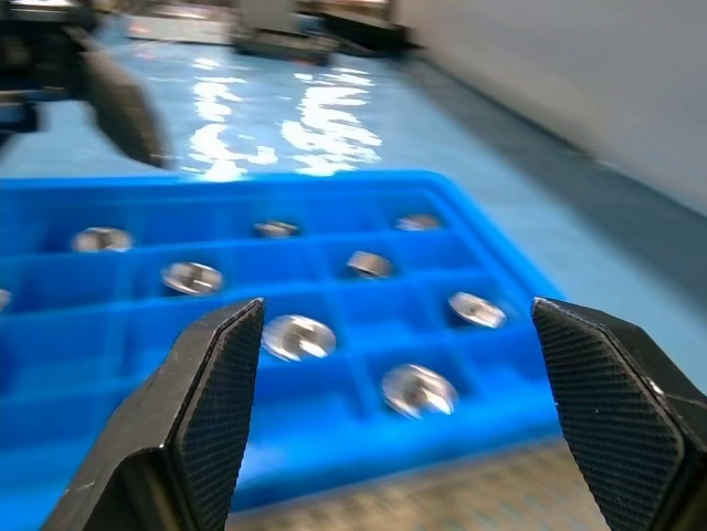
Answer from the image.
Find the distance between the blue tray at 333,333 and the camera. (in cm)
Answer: Around 23.5 centimeters.
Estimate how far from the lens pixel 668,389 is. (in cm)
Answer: Around 6.5 centimeters.
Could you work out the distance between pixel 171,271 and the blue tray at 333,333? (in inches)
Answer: Around 4.0 inches.
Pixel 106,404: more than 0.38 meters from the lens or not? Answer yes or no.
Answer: No.
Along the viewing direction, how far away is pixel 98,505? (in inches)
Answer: Around 2.1 inches.
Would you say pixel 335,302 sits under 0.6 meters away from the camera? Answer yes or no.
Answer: Yes.
